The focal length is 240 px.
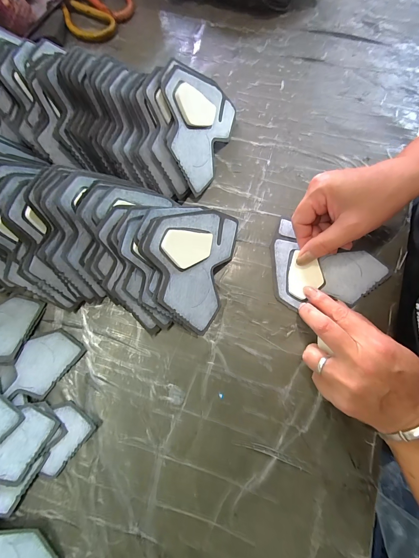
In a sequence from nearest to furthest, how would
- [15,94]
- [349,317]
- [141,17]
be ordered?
[349,317], [15,94], [141,17]

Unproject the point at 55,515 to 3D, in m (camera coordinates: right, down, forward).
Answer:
(-0.149, 0.229, 0.234)

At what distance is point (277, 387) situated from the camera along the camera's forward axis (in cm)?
24.8

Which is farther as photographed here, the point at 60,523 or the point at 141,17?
the point at 141,17

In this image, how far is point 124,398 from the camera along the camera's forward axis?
0.831 ft

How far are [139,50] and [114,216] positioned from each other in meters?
0.30

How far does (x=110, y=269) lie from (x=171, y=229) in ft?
0.24

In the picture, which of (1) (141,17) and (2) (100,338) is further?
(1) (141,17)

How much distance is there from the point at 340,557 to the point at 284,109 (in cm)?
48.5

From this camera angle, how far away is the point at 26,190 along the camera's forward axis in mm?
210

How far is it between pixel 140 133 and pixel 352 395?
32.2 cm

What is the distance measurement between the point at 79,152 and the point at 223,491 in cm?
38.4

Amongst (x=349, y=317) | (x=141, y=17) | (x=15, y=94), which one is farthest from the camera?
(x=141, y=17)

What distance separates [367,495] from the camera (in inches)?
8.79

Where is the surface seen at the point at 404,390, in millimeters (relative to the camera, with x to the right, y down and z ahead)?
(157, 89, 195)

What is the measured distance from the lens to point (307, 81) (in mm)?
331

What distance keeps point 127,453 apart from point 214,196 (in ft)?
0.97

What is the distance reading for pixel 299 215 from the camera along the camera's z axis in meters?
0.25

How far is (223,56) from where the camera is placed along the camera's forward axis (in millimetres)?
341

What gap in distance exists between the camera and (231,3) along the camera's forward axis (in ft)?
1.14

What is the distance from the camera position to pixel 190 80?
26.0 centimetres

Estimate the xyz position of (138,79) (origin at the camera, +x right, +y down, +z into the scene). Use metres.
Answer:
(-0.071, -0.199, 0.241)

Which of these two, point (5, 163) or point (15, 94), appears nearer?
point (5, 163)
